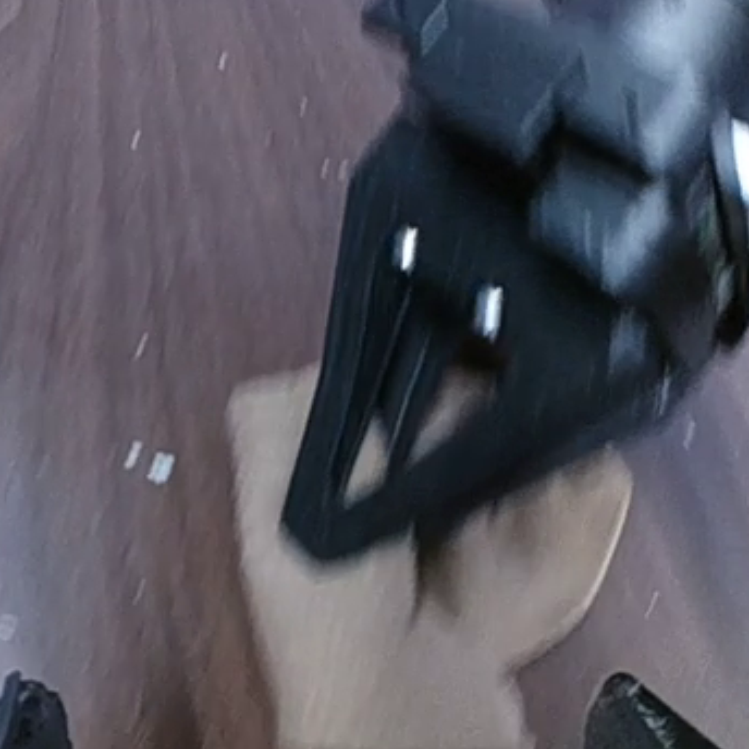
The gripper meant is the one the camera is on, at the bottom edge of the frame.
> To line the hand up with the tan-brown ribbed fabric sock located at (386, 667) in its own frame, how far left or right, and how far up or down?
Right 0.6 inches, down 1.8 inches
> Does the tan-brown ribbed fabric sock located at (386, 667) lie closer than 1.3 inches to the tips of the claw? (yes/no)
No
